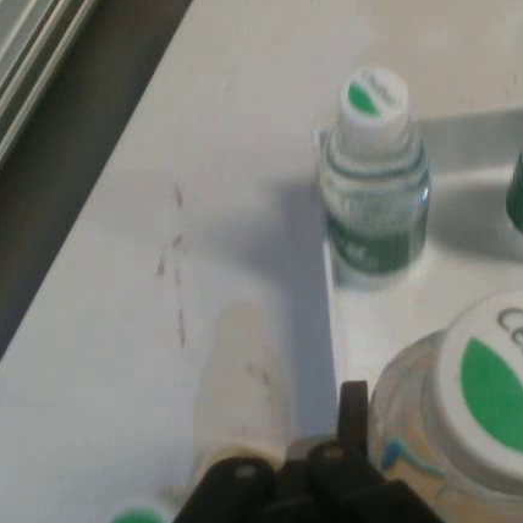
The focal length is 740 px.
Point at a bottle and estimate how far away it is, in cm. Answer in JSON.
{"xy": [374, 180], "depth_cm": 37.1}
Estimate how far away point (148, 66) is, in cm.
58.0
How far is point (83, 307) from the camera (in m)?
0.510
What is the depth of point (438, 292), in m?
0.495
